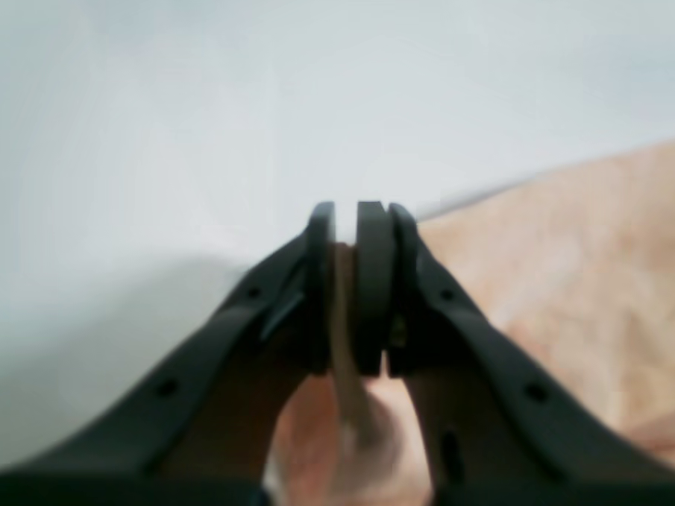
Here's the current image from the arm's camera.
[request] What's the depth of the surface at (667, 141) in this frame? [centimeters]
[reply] approx. 15.0 cm
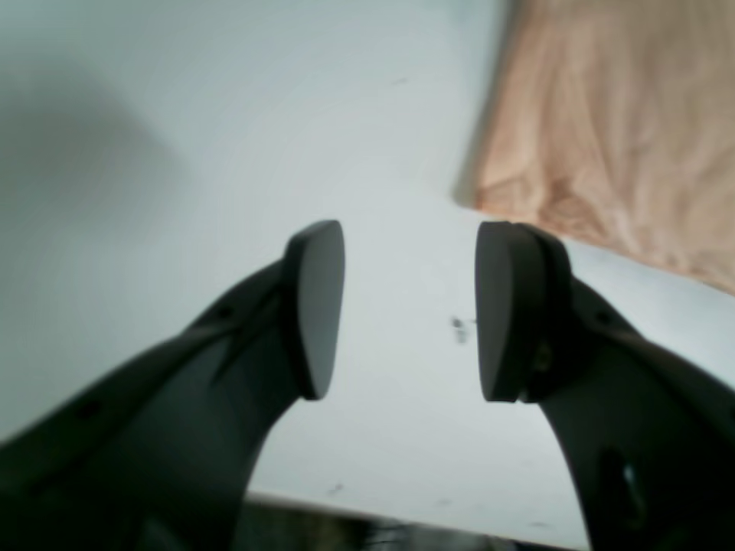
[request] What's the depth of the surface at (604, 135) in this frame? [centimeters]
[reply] approx. 21.5 cm
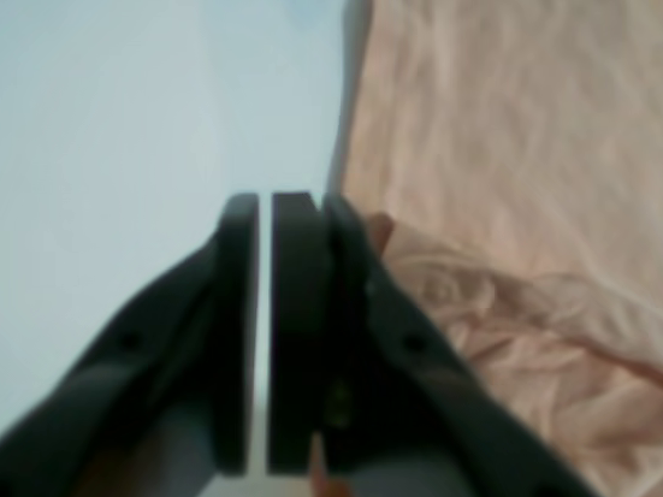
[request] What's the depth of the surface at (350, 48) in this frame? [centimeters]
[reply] approx. 22.8 cm
